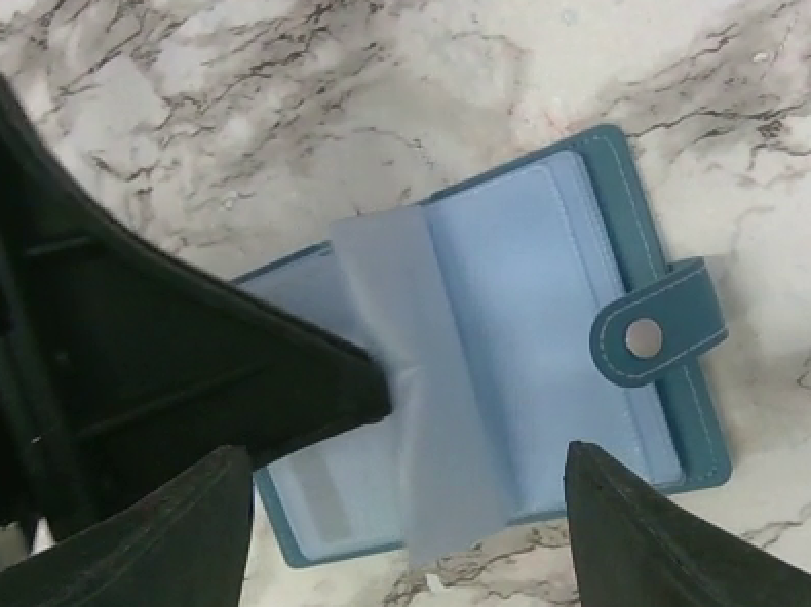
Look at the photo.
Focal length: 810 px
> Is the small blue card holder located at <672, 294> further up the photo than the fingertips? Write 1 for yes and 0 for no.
1
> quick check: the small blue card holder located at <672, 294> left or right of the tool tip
right
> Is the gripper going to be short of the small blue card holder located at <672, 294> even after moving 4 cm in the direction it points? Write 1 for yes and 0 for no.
1
